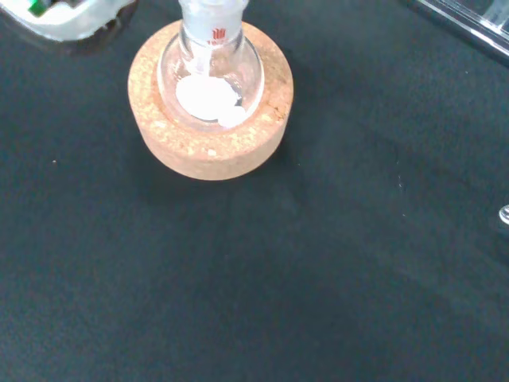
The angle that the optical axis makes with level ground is 70 degrees.
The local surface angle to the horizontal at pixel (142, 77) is 15 degrees.
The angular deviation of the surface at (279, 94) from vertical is 80 degrees.
